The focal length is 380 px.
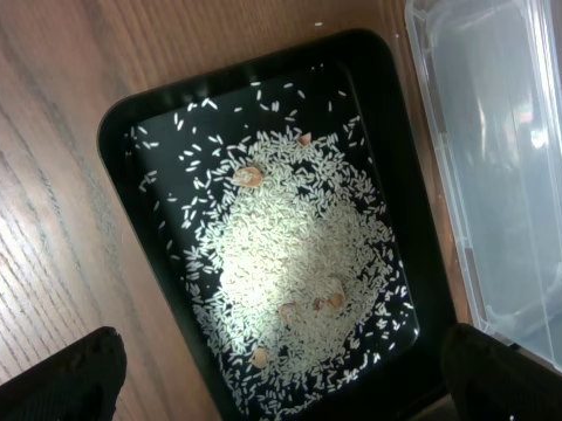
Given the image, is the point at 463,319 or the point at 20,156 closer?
the point at 20,156

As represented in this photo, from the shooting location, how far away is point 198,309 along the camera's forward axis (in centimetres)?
26.6

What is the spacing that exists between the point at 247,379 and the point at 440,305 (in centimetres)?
16.4

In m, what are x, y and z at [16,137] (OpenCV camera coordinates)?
(-0.154, -0.043, 0.220)

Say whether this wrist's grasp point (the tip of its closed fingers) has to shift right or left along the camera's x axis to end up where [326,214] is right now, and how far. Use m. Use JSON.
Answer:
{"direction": "right", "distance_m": 0.035}

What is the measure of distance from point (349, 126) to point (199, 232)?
0.134 metres

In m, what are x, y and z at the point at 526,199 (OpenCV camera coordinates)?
(0.226, -0.010, 0.347)

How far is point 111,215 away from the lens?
0.796ft

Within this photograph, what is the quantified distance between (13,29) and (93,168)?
0.283 ft

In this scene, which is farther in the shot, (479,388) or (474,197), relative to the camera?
(474,197)

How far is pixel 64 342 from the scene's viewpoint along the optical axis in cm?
24.3

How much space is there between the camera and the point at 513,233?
0.349 metres

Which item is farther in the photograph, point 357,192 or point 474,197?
point 474,197

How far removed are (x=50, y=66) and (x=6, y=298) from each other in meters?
0.142

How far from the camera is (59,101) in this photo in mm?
224

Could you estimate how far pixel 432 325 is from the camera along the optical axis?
32.4 cm

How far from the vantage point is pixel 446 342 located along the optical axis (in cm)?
9.5

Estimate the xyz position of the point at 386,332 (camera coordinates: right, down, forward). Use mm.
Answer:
(90, 104, 323)

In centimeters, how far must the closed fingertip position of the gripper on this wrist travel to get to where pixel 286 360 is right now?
21.5

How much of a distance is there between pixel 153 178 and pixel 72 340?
0.387 feet

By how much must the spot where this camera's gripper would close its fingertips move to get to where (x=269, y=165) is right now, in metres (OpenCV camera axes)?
(-0.007, -0.066, 0.173)

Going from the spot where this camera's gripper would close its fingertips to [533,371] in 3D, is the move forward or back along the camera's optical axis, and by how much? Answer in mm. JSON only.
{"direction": "back", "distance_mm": 28}

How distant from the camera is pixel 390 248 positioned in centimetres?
31.2

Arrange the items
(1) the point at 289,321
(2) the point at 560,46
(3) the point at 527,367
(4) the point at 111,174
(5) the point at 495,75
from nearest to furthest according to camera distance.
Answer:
1. (3) the point at 527,367
2. (4) the point at 111,174
3. (1) the point at 289,321
4. (5) the point at 495,75
5. (2) the point at 560,46

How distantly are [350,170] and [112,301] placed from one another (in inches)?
7.53

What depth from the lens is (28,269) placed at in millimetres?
231

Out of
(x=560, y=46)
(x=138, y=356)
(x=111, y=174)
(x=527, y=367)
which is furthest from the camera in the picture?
(x=560, y=46)
